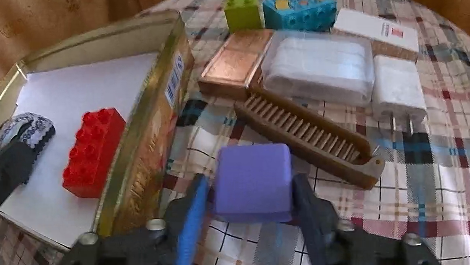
If you read the image row by row starting at the bottom edge, which of the white charger block at (397,87) or the purple block at (253,187) comes up first?
A: the purple block
B: the white charger block
Answer: A
If this photo were turned upside down, which would then appear higher in it: the white charger block at (397,87) or the green block at (242,15)?
A: the green block
B: the white charger block
Answer: B
If the purple block at (253,187) and the green block at (242,15) swapped places, would the purple block at (253,187) look bigger to the camera afterward?
A: yes
B: no
Answer: B
With y measured upward from the image's bottom edge, which of the green block at (242,15) or the purple block at (253,187) comes first when sorting by y descending?
A: the green block
B: the purple block
Answer: A
In the camera image, which one lacks the other on its right side: the white charger block at (397,87) or the purple block at (253,187)?
A: the white charger block
B: the purple block
Answer: A
If I poke the right side of the white charger block at (397,87), as seen in the image, does it move closer to the green block at (242,15)?
A: yes
B: no
Answer: A
